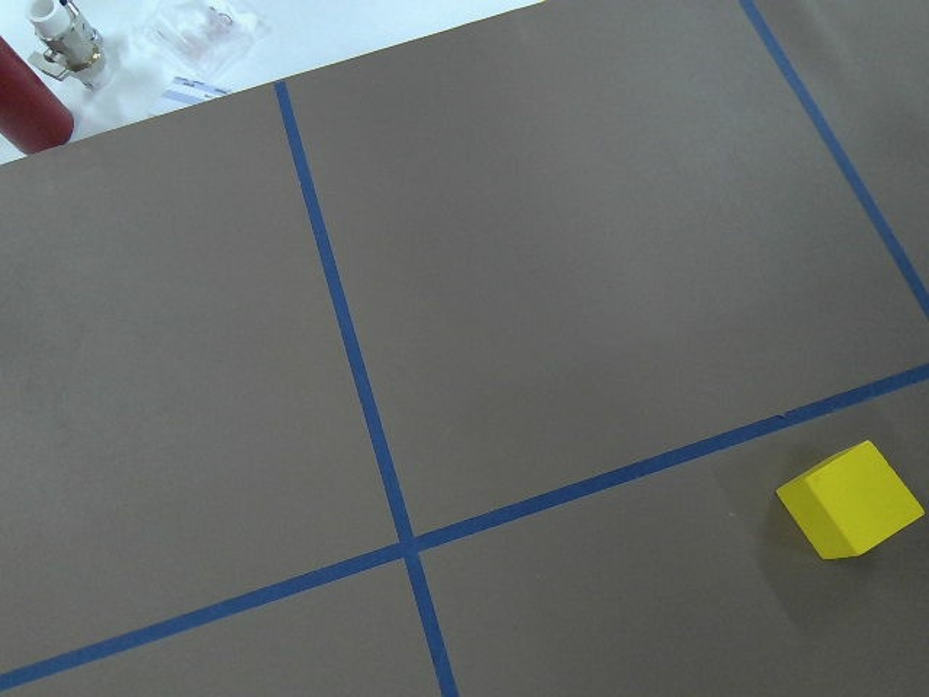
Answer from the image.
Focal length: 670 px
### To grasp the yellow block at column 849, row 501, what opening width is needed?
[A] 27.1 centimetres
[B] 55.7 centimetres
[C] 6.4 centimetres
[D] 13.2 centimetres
C

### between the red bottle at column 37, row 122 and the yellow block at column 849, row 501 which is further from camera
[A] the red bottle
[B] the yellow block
A

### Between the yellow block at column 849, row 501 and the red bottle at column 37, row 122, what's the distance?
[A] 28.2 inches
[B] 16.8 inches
A

